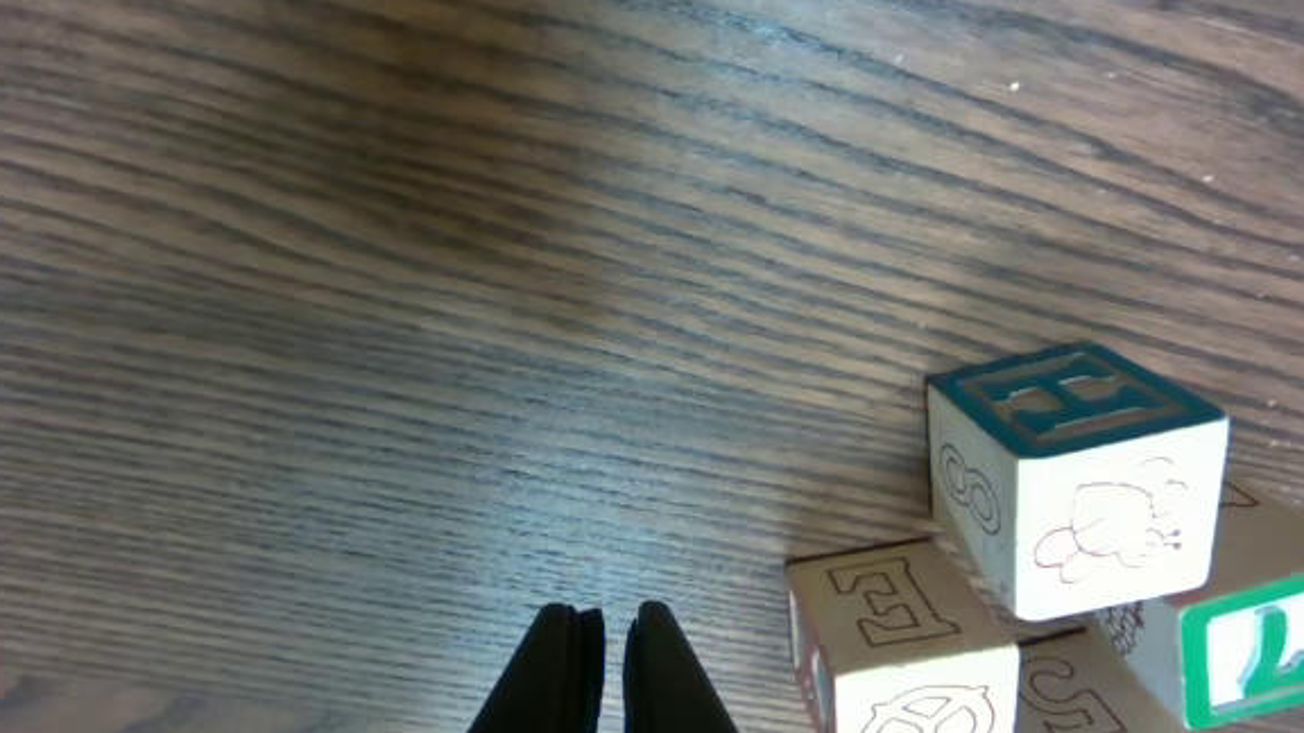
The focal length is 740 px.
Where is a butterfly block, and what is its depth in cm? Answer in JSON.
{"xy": [1078, 446], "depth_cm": 10.3}
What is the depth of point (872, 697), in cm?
12.0
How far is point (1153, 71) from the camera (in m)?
0.111
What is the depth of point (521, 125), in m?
0.111
